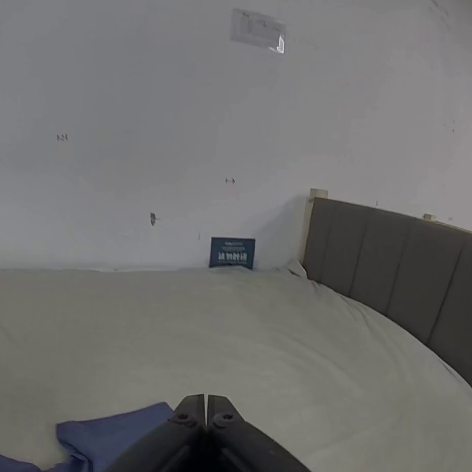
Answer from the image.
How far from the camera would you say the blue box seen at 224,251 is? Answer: Somewhere near 110 cm.
